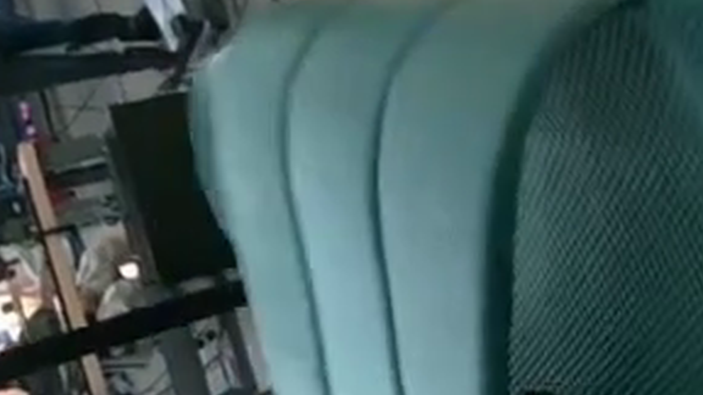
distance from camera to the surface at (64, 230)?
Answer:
2.741m
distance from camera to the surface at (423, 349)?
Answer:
0.110m
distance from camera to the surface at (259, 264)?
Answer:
0.148m
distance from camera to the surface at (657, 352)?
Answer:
0.105m
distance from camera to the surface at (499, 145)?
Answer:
0.093m
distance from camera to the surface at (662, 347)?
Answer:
0.105m
